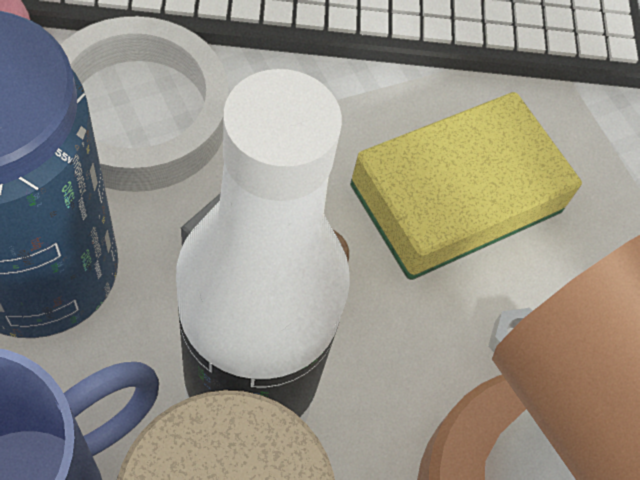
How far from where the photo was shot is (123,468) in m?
0.269

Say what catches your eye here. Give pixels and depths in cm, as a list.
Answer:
- bottle (266, 249): 25.8 cm
- mug (43, 421): 38.8 cm

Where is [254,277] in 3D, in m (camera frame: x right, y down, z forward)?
(-0.020, 0.011, 0.270)

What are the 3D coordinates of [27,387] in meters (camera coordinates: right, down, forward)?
(-0.113, 0.057, 0.346)

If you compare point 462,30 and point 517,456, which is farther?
point 462,30

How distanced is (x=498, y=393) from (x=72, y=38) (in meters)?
0.294

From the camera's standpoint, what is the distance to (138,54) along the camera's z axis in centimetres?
51.0

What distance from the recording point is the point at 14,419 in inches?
15.33

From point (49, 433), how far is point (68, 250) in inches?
3.67

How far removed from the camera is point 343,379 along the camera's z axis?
0.439 metres

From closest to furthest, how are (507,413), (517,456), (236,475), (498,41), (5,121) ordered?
(236,475) < (5,121) < (517,456) < (507,413) < (498,41)

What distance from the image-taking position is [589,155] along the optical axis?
51.9cm

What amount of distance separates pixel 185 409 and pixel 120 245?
19.7 centimetres

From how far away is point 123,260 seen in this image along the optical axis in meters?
0.456

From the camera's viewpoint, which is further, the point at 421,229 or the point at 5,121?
the point at 421,229

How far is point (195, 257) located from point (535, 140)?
255mm

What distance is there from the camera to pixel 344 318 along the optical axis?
454 mm

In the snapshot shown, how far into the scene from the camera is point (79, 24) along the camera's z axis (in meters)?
0.513
